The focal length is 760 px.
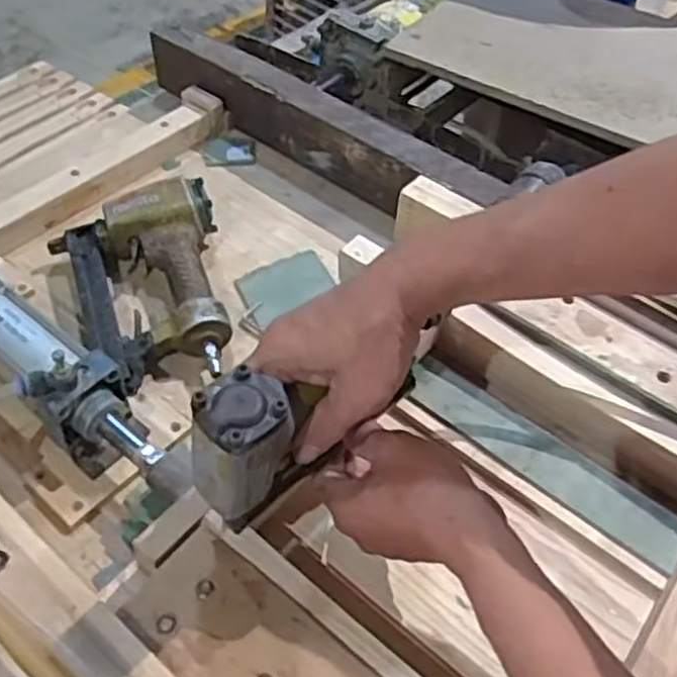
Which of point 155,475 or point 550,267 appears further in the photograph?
point 155,475

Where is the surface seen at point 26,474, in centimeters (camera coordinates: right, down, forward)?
(-24.7, 10.6, 61.4)

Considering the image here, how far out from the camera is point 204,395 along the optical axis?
0.42 metres

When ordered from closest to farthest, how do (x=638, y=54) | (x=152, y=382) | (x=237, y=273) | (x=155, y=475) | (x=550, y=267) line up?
(x=550, y=267) → (x=155, y=475) → (x=152, y=382) → (x=237, y=273) → (x=638, y=54)

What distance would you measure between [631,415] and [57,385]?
44.2cm

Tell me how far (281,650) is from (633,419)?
320 mm

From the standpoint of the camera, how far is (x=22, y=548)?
489mm

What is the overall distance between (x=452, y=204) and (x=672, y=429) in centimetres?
28.5

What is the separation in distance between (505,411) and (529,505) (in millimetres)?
84

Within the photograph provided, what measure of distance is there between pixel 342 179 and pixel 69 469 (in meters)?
0.43

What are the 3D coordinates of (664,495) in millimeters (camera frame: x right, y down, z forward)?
(264, 126, 629)

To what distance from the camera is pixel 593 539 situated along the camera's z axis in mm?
586

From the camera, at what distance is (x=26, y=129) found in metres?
1.80

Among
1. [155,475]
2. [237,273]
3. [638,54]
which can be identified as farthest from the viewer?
[638,54]

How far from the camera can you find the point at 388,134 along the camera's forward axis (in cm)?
79.1

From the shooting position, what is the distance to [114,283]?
754 mm

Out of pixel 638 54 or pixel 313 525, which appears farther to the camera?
pixel 638 54

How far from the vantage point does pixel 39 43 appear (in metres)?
2.51

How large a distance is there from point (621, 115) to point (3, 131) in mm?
1514

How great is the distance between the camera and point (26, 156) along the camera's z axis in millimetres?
1765

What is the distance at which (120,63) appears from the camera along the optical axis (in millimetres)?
2575

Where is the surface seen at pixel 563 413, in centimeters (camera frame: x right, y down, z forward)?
(18.8, 6.2, 64.5)

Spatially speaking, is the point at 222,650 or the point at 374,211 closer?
the point at 222,650
